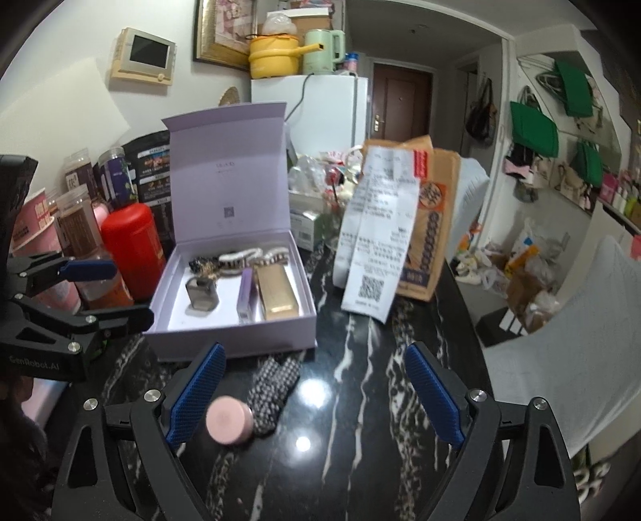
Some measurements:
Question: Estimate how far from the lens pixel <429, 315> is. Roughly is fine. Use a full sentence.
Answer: The camera's distance to pixel <429, 315> comes out to 36 cm.

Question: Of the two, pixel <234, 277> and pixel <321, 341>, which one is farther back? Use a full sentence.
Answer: Looking at pixel <234, 277> and pixel <321, 341>, the one further back is pixel <234, 277>.

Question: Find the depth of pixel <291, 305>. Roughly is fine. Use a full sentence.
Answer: Pixel <291, 305> is at a depth of 32 cm.

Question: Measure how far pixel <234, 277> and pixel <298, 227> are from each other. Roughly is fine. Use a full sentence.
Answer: As the crow flies, pixel <234, 277> to pixel <298, 227> is 16 cm.

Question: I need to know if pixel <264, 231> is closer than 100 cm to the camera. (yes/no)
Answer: Yes.

